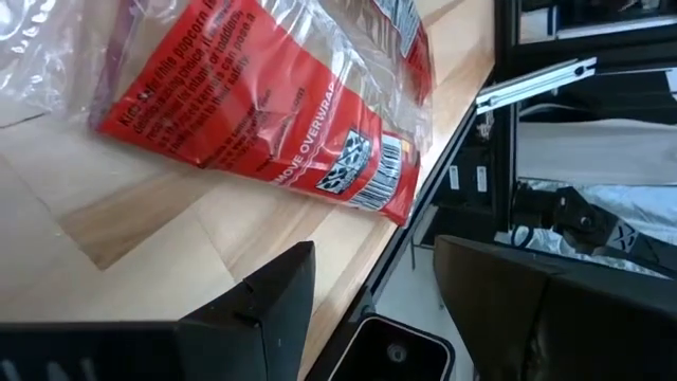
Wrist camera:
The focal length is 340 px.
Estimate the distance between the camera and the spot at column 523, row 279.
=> 6.6 centimetres
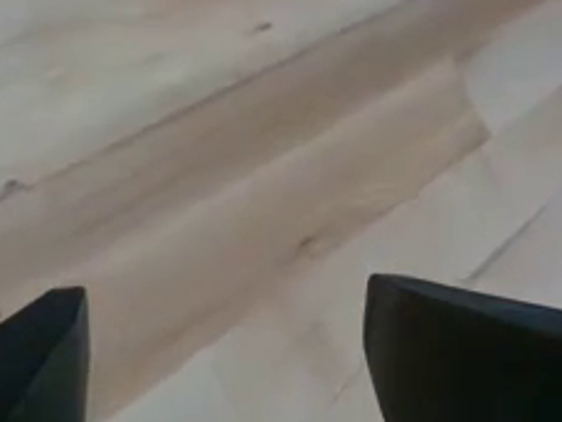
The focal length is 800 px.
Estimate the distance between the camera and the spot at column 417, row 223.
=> 36.4 centimetres
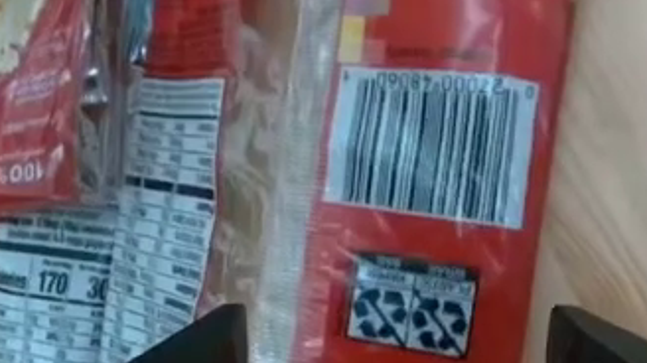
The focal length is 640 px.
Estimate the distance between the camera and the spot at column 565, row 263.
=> 12.9 centimetres
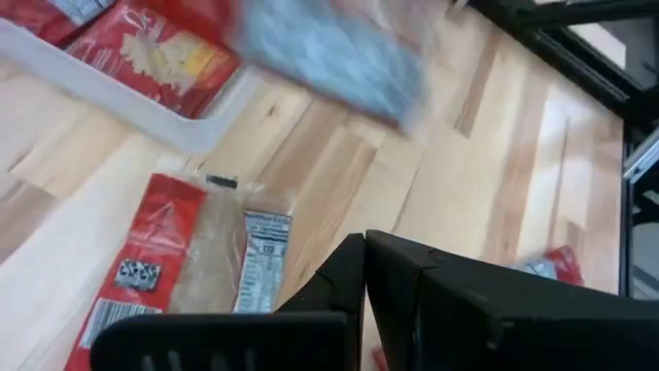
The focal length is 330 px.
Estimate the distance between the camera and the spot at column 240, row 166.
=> 27.1 centimetres
